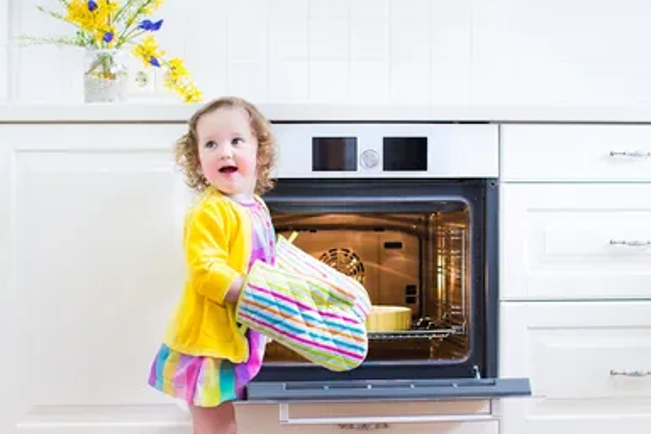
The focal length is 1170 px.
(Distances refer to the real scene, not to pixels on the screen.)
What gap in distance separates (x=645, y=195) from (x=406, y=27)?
87 centimetres

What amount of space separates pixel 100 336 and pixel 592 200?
105 cm

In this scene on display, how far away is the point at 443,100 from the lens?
303cm

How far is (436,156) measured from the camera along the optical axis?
239cm

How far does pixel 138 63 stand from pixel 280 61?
356mm

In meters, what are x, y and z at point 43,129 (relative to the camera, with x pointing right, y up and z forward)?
(-0.56, 0.17, 2.38)

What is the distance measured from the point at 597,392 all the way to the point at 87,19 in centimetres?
137

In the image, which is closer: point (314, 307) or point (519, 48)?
point (314, 307)

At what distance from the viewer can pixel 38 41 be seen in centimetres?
271

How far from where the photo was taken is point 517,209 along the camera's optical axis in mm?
2414

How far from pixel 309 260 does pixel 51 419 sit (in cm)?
65

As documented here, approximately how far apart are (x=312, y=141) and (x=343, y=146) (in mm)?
63

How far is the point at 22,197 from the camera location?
238 centimetres

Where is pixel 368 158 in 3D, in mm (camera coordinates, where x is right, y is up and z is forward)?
(88, 118, 2373)

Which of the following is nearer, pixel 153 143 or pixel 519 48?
pixel 153 143

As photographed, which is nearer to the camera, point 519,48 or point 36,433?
point 36,433

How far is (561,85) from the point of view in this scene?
10.0ft

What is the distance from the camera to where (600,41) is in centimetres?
307

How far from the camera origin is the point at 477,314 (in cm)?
241

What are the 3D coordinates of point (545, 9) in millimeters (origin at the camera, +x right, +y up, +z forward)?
(576, 545, 3057)

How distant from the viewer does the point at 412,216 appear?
8.06 ft
